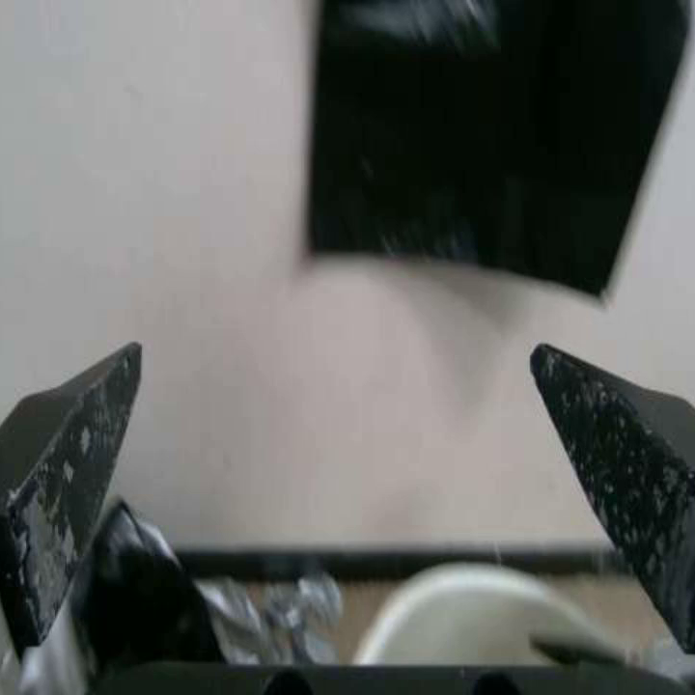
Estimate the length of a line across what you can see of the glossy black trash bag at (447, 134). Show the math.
Real size ≈ 29.1 cm
Edge pixels: (314, 126), (650, 147)
Size in pixels = √((650 - 314)² + (147 - 126)²) = 337 px
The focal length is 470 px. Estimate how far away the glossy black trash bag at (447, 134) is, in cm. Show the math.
Depth = focal length · real size / size in pixels = 470 · 29.1 / 337 = 40.6 cm
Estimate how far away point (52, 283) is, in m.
0.479
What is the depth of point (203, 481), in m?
0.600
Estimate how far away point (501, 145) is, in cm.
42.8
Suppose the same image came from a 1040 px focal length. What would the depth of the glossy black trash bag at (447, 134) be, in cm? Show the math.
Depth = focal length · real size / size in pixels = 1040 · 29.1 / 337 = 89.8 cm
